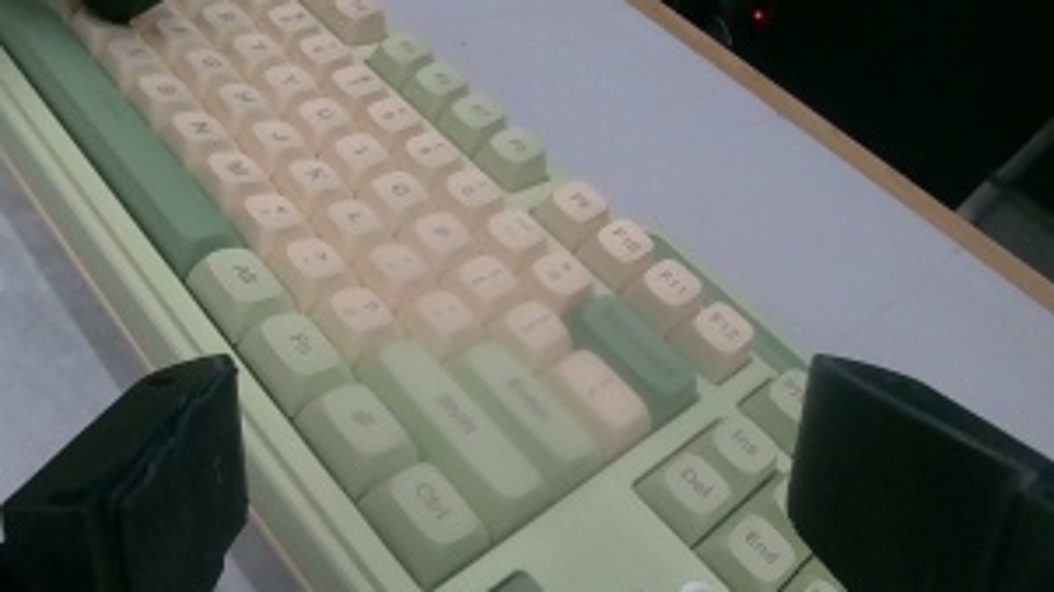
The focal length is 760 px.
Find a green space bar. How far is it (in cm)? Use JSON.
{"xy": [176, 215], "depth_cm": 18.4}
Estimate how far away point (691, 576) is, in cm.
16.5
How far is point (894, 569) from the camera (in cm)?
8.1
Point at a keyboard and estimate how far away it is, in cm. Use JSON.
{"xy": [523, 390], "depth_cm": 17.8}
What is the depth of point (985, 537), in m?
0.07
